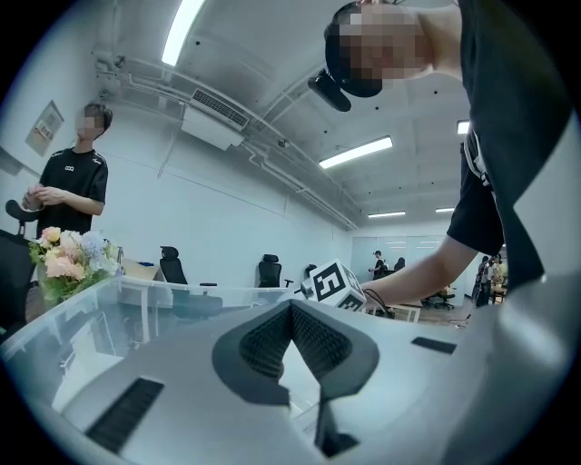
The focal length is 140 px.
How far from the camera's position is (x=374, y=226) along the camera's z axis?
5.212 metres

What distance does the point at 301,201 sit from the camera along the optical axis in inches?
148.88

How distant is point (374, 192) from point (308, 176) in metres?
2.733

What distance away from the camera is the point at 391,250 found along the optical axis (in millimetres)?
4475

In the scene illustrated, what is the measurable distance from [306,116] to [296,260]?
126.54 inches

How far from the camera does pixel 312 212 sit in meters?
4.091

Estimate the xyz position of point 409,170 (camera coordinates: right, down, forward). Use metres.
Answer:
(3.284, -1.709, 2.876)

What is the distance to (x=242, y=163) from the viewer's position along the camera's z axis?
2593 mm

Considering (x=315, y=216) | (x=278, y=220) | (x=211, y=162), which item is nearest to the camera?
(x=211, y=162)

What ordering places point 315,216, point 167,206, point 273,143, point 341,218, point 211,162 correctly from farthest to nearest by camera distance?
point 341,218
point 315,216
point 273,143
point 211,162
point 167,206

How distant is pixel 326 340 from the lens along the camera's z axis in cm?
6.6

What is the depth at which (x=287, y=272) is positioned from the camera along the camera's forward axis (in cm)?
327.6

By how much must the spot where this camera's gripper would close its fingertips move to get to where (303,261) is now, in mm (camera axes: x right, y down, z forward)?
(349, 742, 3581)

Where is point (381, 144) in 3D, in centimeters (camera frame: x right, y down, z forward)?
(129.7, -124.6, 154.4)

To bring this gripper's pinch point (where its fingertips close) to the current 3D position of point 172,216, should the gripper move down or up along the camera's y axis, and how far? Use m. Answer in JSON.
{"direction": "up", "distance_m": 0.296}

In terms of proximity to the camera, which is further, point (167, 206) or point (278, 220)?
point (278, 220)

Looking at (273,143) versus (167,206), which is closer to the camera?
(167,206)

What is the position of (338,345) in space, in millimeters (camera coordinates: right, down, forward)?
(25, 60, 58)

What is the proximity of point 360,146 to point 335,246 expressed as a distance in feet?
12.255

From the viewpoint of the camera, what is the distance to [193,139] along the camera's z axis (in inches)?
74.54

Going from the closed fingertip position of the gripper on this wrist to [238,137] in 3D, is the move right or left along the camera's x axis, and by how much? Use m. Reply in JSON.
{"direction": "left", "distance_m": 0.846}

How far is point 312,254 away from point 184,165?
3703 mm

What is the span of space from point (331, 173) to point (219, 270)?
3.785 m

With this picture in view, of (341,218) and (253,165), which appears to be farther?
(341,218)

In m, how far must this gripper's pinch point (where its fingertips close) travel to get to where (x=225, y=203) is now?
2.611

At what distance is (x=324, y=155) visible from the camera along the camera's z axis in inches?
122.19
